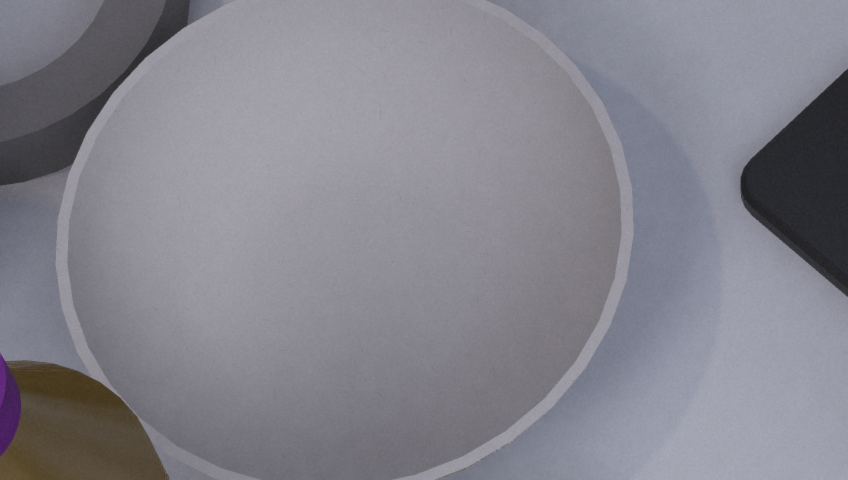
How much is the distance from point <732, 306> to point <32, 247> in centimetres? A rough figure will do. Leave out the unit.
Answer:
19
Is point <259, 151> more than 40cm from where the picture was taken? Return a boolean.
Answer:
True
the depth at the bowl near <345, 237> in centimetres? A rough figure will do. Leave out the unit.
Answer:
86
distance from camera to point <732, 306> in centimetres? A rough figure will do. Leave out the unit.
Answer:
84
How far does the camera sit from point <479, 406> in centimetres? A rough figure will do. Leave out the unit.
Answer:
83
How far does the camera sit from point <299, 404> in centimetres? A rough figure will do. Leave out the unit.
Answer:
84
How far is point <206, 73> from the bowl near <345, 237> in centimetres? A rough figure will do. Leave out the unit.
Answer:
6
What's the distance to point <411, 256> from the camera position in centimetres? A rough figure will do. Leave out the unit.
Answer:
85
